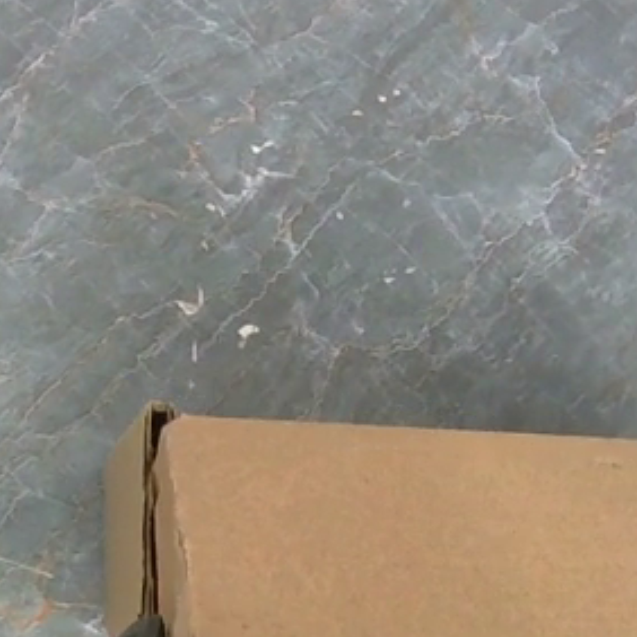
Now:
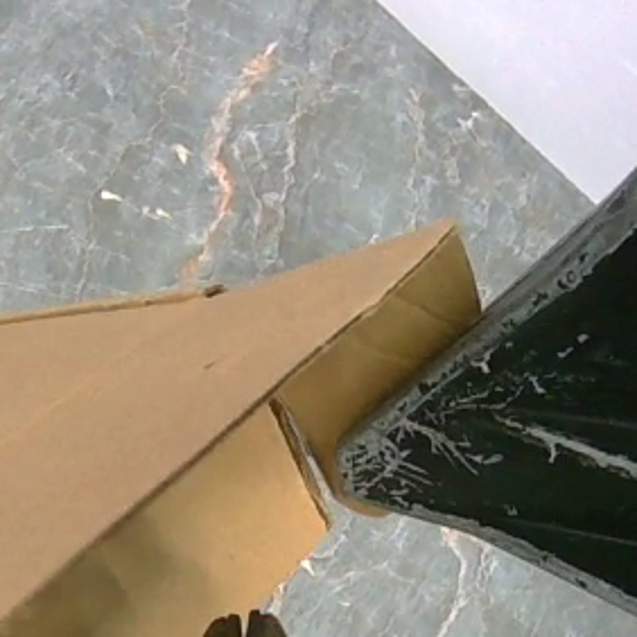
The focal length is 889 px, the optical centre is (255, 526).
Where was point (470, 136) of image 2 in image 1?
out of view
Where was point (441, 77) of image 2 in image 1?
out of view
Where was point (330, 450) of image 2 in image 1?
moved
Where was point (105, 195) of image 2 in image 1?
out of view
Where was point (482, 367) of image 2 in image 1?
moved
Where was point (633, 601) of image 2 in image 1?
moved
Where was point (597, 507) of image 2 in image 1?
moved
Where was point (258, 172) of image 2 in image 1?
out of view
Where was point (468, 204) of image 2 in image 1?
out of view
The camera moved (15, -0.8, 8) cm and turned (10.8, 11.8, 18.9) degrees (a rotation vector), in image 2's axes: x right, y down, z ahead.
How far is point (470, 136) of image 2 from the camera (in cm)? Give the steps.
Match in image 1: out of view, so can't triangulate
Depth ~ 49.4 cm
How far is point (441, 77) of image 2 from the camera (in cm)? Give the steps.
Match in image 1: out of view, so can't triangulate
Depth ~ 50.2 cm
